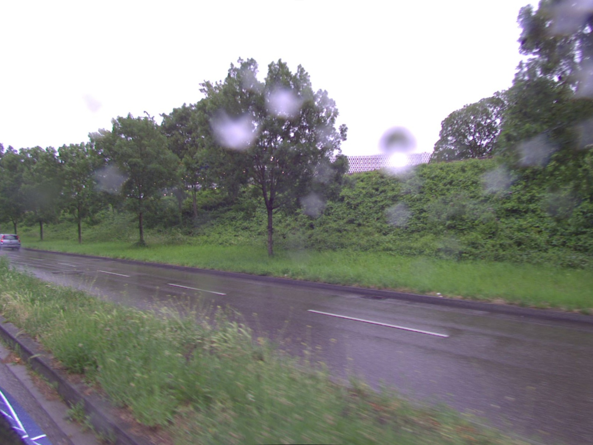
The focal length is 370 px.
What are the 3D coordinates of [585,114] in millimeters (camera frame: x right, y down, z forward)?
(6494, -2350, 8203)

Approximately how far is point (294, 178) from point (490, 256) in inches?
392

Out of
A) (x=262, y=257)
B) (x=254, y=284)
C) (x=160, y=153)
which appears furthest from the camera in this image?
(x=160, y=153)

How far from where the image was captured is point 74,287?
324 inches

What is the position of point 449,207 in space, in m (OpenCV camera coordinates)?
(8.25, -0.79, 19.89)

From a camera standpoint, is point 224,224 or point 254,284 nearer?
point 254,284

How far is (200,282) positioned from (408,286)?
9.98m

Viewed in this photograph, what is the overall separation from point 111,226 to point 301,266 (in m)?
42.7

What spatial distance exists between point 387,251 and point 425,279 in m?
6.37

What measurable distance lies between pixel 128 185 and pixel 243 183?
44.7 ft

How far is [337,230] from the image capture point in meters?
22.8

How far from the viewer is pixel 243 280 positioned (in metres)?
14.0

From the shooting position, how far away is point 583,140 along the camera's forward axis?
8.33 m

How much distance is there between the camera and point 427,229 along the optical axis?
62.9 feet

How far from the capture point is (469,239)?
1686 cm

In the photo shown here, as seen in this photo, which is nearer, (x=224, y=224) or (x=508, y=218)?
(x=508, y=218)

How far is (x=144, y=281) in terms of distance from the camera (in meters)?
12.6

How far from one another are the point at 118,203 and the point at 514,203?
24774 millimetres

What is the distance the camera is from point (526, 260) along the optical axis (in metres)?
13.6

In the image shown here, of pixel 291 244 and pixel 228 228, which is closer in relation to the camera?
pixel 291 244

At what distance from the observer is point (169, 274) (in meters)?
18.4

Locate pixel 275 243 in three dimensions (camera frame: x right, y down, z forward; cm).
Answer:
(-128, 126, 2300)

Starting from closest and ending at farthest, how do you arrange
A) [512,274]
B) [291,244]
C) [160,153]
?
[512,274] < [291,244] < [160,153]
